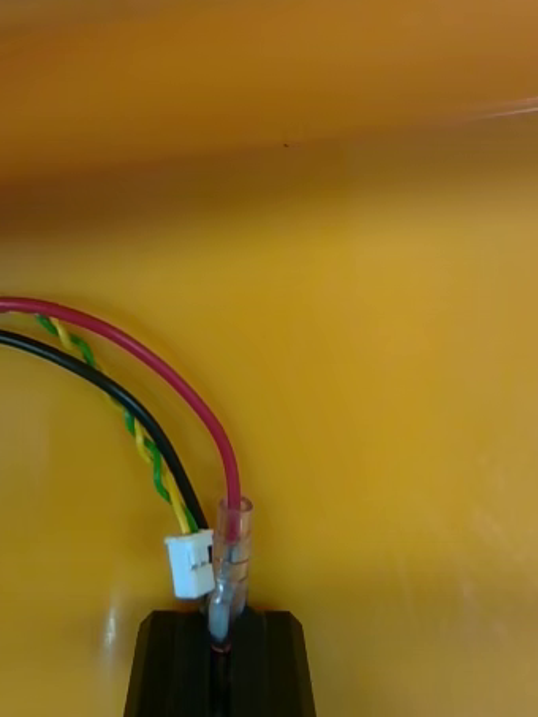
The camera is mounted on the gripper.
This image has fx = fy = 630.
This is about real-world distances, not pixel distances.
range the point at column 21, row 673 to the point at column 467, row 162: 107mm
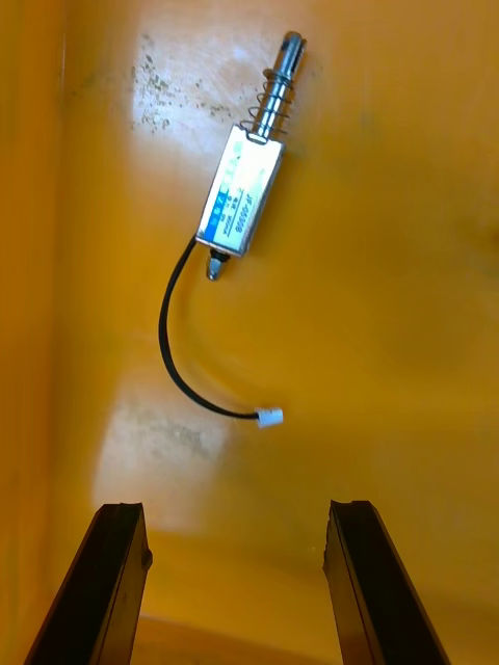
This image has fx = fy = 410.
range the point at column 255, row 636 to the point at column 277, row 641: 10mm
